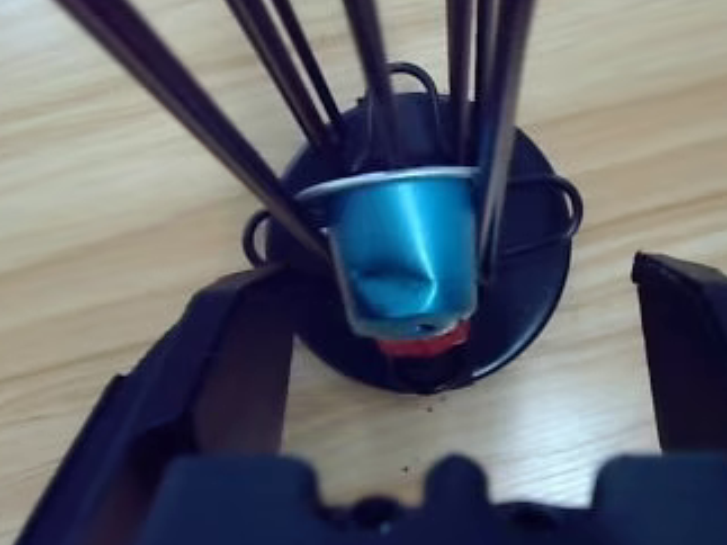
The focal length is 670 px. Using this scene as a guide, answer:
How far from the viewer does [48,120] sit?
27.5 centimetres

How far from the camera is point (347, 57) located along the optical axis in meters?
0.264

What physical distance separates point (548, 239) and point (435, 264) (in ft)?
0.404

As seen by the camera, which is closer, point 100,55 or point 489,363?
point 489,363

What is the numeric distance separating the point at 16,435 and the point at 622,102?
254 mm

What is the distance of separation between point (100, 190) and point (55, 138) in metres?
0.028

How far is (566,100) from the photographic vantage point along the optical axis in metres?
0.251

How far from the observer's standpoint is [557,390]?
9.13 inches

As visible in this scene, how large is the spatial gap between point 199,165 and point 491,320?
0.410 ft

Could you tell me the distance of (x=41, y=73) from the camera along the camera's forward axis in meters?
0.279

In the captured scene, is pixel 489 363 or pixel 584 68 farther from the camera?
pixel 584 68

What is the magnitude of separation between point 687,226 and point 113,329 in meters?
0.214

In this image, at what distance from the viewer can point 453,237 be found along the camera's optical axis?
120 millimetres

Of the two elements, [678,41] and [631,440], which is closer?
[631,440]

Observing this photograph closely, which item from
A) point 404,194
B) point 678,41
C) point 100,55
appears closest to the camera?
point 404,194

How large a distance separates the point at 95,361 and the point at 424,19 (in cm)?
17.8

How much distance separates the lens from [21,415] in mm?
255

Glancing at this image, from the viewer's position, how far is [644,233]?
238mm

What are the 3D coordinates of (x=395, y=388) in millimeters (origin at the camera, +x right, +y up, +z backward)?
(11, -41, -234)

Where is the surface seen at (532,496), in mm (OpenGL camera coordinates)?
(59, -79, -227)

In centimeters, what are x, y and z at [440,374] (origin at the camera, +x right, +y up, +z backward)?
(2.7, -3.6, -23.1)

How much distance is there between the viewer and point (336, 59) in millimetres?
265

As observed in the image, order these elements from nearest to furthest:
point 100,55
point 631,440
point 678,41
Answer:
point 631,440 < point 678,41 < point 100,55
